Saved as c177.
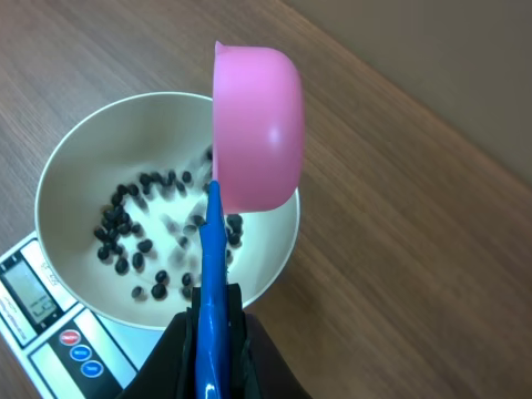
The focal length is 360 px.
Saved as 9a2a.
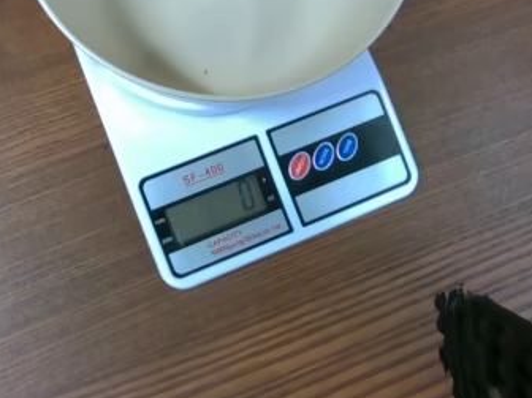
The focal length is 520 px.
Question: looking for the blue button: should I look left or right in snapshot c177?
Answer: left

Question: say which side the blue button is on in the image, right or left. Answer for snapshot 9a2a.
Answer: right

